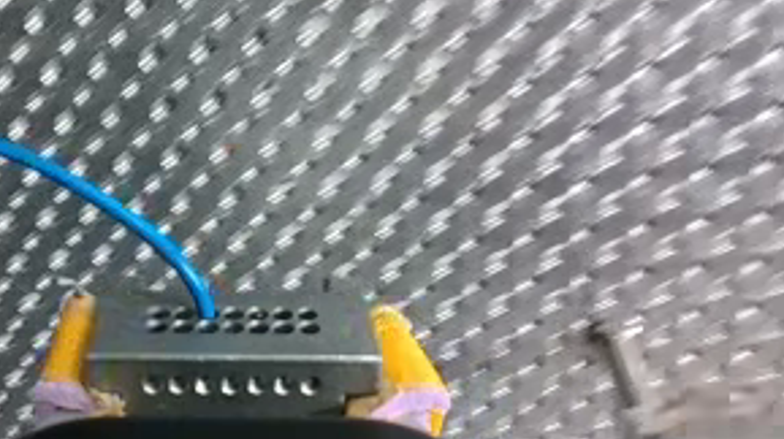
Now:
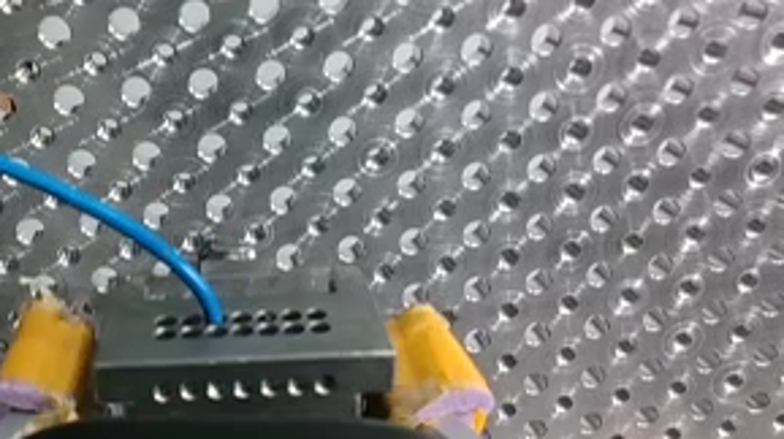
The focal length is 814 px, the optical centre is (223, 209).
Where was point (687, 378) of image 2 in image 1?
out of view
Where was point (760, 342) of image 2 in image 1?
out of view
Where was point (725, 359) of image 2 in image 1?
out of view
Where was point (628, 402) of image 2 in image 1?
out of view
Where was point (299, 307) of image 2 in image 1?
moved
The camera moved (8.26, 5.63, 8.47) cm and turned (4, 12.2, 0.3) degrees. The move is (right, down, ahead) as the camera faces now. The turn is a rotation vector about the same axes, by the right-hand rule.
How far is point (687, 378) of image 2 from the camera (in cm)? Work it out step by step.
In image 1: out of view, so can't triangulate
Depth ≈ 28.6 cm
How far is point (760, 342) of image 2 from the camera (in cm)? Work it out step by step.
In image 1: out of view, so can't triangulate
Depth ≈ 28.1 cm
